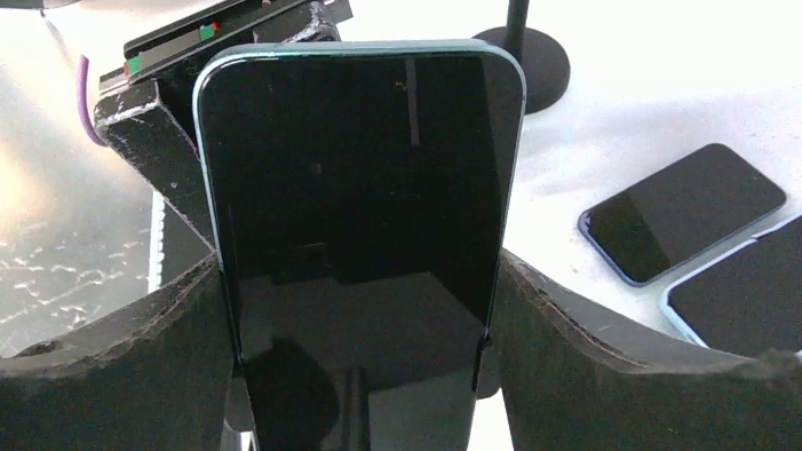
The black stand at (x=530, y=45), the phone at (x=708, y=196): which is nearer to the fingertips? -> the phone
